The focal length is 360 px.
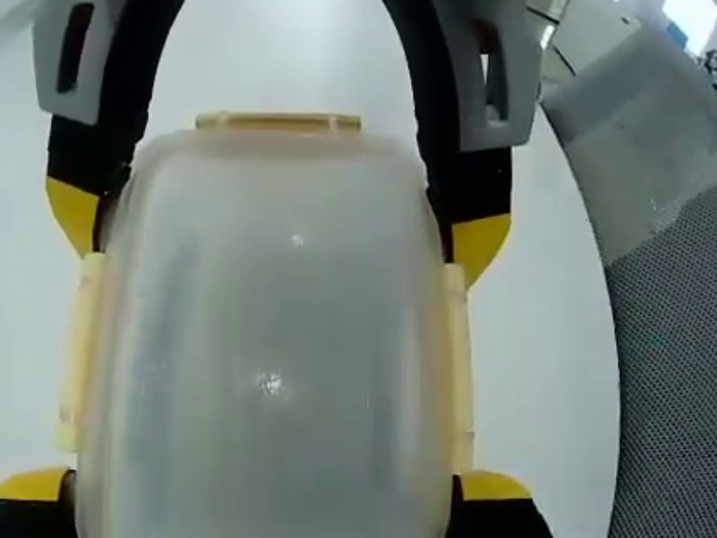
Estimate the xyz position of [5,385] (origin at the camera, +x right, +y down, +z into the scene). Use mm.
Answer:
(-190, 61, 119)

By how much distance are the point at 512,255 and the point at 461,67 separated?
16.0cm

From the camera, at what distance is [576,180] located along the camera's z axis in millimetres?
262

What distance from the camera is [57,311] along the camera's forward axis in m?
0.144

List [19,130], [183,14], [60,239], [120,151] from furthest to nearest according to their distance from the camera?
[183,14] > [19,130] > [60,239] > [120,151]

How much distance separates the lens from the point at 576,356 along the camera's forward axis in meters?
0.195

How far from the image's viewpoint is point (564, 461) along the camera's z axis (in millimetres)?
167

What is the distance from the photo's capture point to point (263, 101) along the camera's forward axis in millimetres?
226

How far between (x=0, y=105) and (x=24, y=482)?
379 mm

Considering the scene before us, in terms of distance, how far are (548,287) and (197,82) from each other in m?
0.281

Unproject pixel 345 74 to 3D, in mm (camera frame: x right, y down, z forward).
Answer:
(-2, -151, 253)

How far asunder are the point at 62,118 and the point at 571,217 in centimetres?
29.7

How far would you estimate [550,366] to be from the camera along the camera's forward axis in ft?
0.616

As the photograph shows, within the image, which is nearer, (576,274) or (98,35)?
(98,35)

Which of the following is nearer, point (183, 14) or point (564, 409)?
point (564, 409)

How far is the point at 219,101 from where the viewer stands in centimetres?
22.1

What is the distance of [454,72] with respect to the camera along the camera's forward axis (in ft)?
0.242
